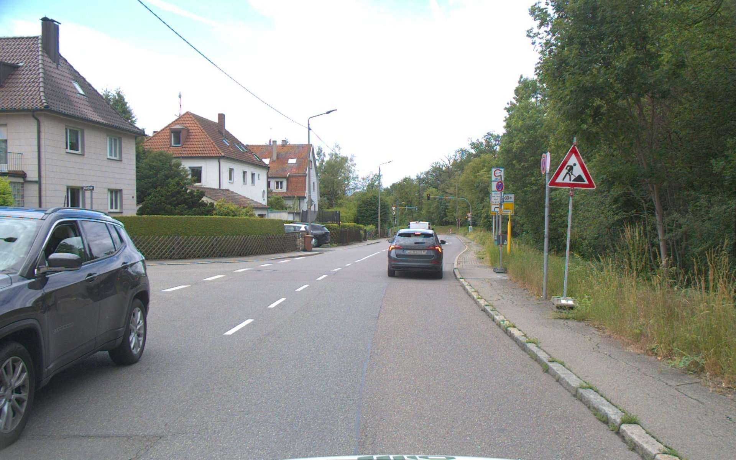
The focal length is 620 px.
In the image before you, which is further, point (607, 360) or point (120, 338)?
point (607, 360)

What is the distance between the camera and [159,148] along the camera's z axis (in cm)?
5261

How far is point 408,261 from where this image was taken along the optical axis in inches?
718

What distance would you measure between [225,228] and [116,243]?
22.6 m

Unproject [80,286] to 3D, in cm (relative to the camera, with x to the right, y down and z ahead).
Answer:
(-254, 49, 534)

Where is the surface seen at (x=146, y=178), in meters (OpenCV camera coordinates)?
(-16.69, -3.37, 45.38)

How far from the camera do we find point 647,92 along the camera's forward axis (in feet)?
53.3

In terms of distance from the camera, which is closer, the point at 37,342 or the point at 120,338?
the point at 37,342

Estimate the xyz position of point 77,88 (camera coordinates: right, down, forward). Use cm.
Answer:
(-1602, -709, 3346)

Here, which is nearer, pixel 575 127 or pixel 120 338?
pixel 120 338

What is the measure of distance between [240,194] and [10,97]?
1996 cm

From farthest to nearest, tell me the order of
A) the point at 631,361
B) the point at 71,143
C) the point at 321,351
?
the point at 71,143, the point at 321,351, the point at 631,361

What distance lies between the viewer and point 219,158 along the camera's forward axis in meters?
51.6

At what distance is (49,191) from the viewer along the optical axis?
28818mm

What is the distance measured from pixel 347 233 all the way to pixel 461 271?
33412 mm

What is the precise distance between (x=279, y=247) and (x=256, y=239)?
6.28 feet

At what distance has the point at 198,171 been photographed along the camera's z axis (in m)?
56.1

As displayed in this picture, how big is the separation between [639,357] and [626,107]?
46.5 feet

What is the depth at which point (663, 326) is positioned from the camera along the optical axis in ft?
23.8

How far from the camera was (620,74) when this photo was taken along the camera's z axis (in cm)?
1590

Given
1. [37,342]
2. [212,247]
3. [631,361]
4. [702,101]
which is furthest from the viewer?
[212,247]

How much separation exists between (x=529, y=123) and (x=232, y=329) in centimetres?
3710

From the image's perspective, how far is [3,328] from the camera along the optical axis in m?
4.06
